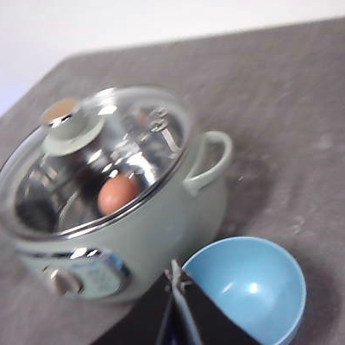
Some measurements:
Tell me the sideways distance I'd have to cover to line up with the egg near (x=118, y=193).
left 64 mm
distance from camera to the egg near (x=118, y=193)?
443 mm
